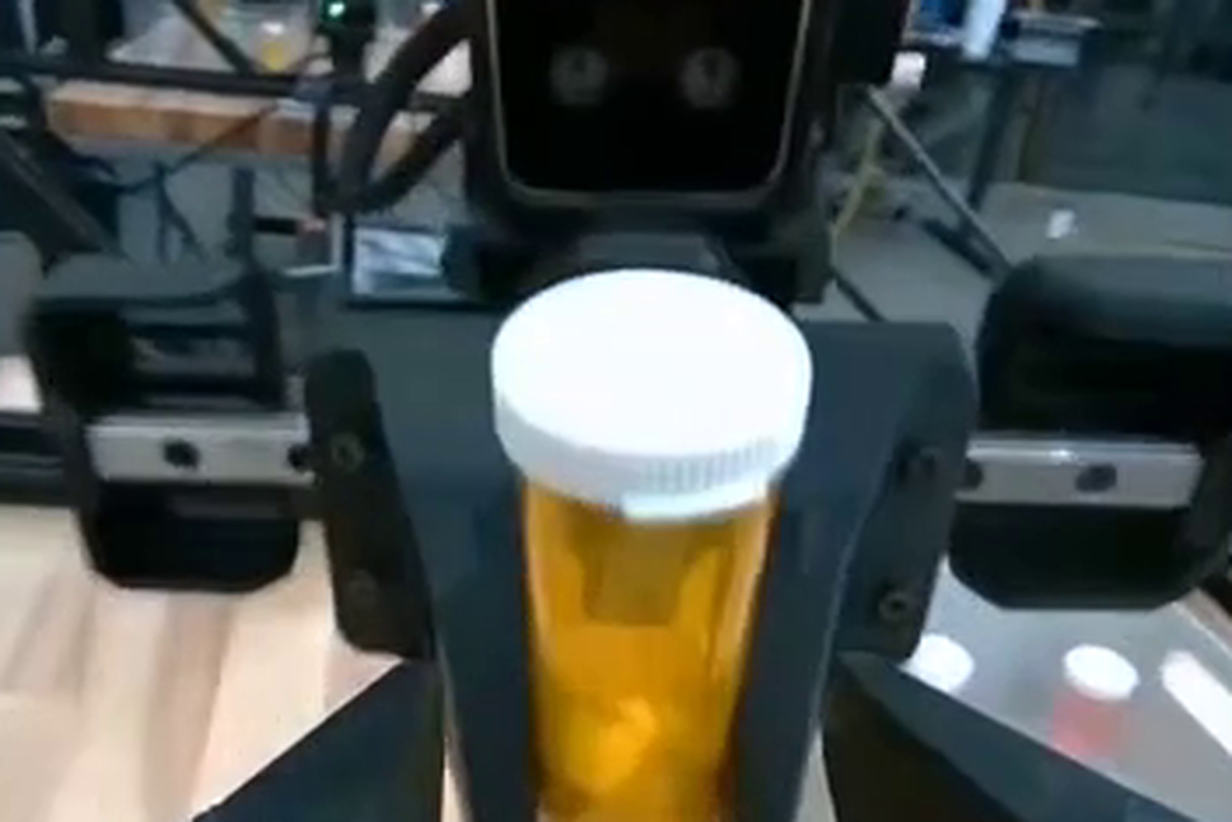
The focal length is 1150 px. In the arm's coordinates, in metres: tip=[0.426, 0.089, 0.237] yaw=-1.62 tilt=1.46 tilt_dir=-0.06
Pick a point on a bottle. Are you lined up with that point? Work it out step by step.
Bottle: at (635, 652)
Where the gripper would land if lowered straight down: (657, 719)
Gap right in the picture ≈ -0.004 m
Gap up in the picture ≈ -0.002 m
Picture right, in the arm's axes = (cos(yaw), sin(yaw)) = (cos(-1.62), sin(-1.62)) = (-0.049, -0.999)
Picture up, in the arm's axes = (-sin(yaw), cos(yaw)) = (0.999, -0.049)
Move = gap right × picture right + gap up × picture up = -0.004 × (-0.049, -0.999) + (-0.002) × (0.999, -0.049) = (-0.002, 0.004) m
Target = tip + move = (0.426, 0.089) + (-0.002, 0.004) = (0.424, 0.093) m
Distance to move = √((-0.002)² + 0.004²) = 0.004 m
Lined up (within 0.02 m)? 0.004 < 0.02, so yes
